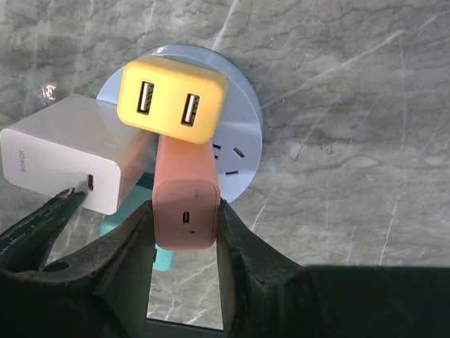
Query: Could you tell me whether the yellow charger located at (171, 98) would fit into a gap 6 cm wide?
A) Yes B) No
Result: A
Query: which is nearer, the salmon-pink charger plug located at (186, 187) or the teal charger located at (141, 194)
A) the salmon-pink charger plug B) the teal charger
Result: A
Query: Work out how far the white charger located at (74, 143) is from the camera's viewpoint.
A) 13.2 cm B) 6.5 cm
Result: A
